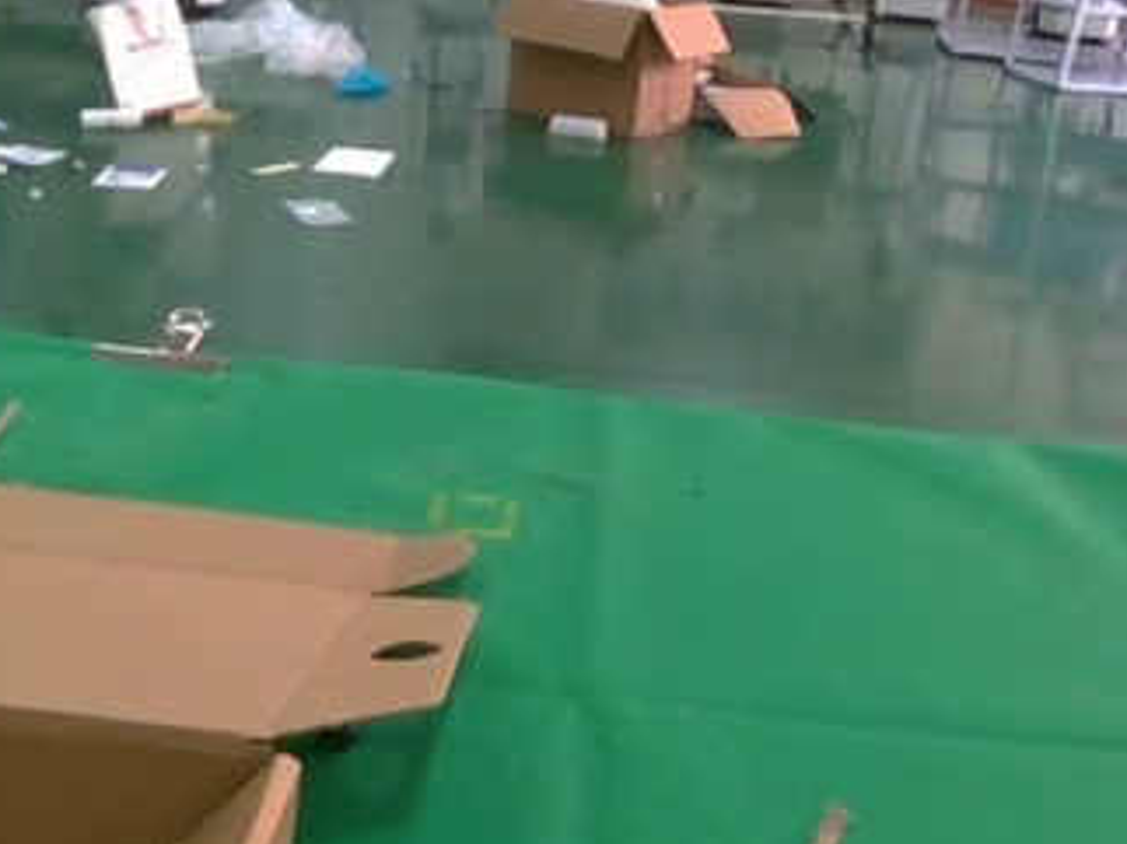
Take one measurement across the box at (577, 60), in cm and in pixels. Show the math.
True size ≈ 56.7 cm
Opposite edges: (512, 54), (697, 73)
Size in the image = sqrt((697 - 512)^2 + (73 - 54)^2) = 186 px
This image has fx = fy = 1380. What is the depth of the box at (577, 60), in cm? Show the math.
Distance = focal length * true size / size in the image = 1380 * 56.7 / 186 = 420.7 cm
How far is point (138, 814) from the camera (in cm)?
39.4
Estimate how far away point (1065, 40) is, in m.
5.468
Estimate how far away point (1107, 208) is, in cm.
425.5
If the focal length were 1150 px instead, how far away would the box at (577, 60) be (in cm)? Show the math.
Distance = focal length * true size / size in the image = 1150 * 56.7 / 186 = 350.6 cm
